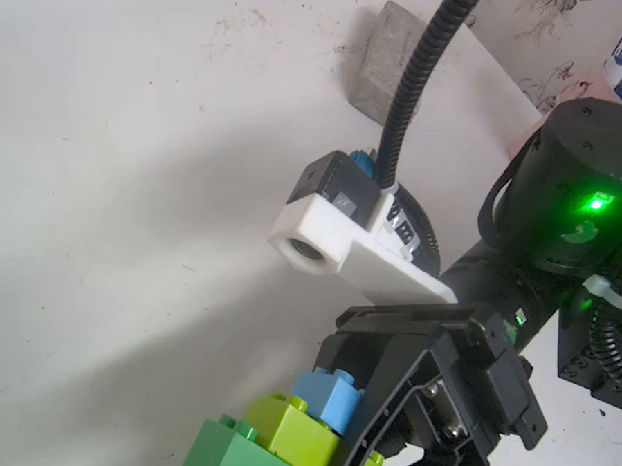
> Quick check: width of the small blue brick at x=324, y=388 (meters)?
Best guess: 0.027 m.
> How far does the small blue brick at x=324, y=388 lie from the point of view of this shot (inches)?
Looks like 7.9 in.
